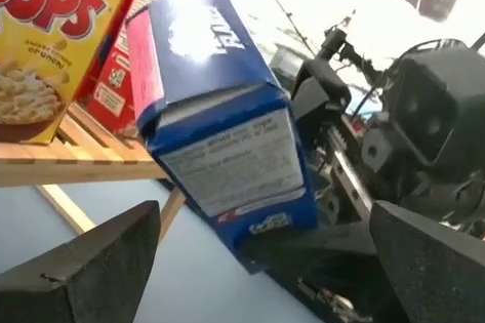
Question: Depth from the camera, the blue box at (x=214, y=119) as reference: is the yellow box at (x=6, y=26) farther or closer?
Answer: farther

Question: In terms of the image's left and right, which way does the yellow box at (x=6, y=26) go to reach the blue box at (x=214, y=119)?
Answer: right

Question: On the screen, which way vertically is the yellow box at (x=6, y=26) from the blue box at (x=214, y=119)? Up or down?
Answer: up

